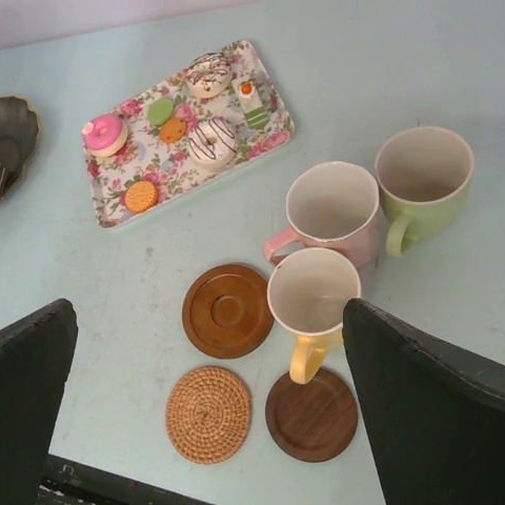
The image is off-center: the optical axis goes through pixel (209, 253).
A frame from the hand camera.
Query: pos of the orange biscuit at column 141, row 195 relative to cam, x right, y down, z forward, in centimetres
Result: (-9.4, -8.0, 62.6)
Query: What translation vector, in centimetres, points from the camera to the pink donut? Axes: x right, y down, z forward.
Result: (-15.6, -18.0, 67.2)
